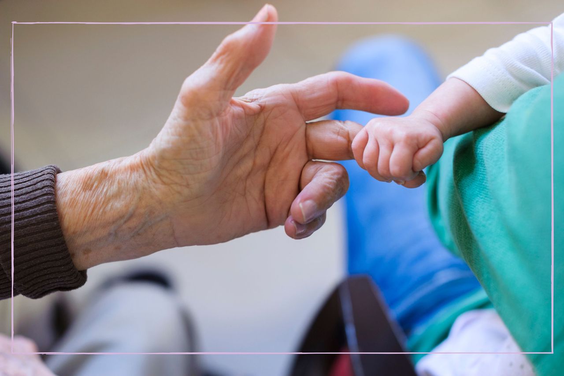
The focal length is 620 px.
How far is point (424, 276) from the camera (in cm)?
57.1
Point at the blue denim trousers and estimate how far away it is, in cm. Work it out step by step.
Position in the image: (396, 207)
Endpoints: (378, 38), (412, 329)
Size in the image = √((412 − 378)² + (329 − 38)²) = 293 px
Real size ≈ 29.0 cm
Depth = focal length × real size ÷ size in the image = 620 × 29.0 ÷ 293 = 61.4 cm
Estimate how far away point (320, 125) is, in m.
0.434
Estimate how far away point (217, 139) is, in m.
0.402
